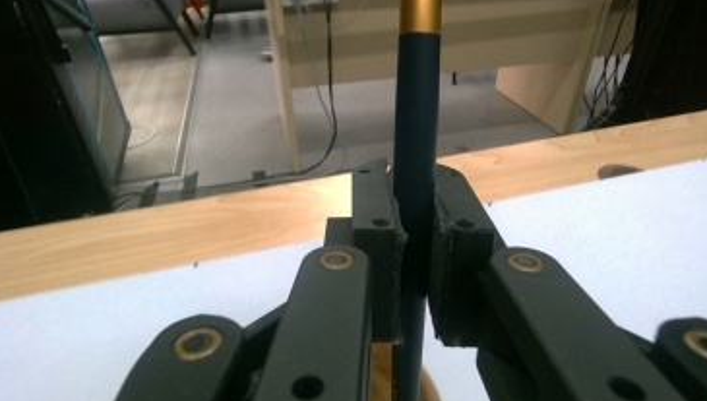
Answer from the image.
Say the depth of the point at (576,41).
About 1.565 m
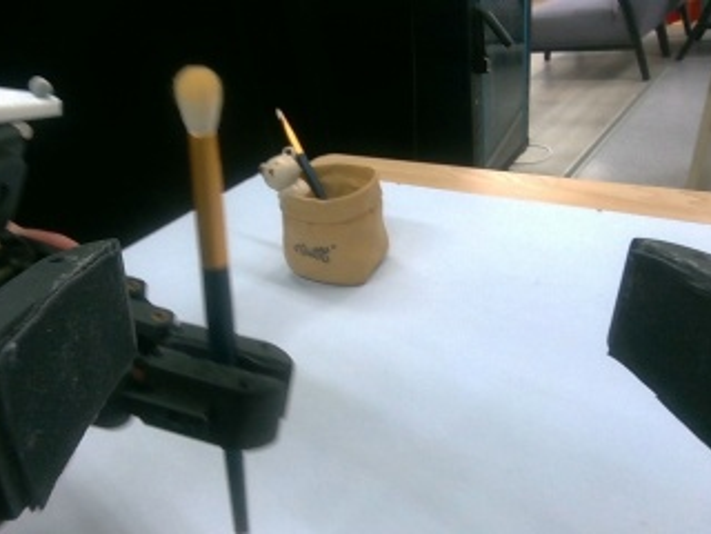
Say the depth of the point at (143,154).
About 1.102 m
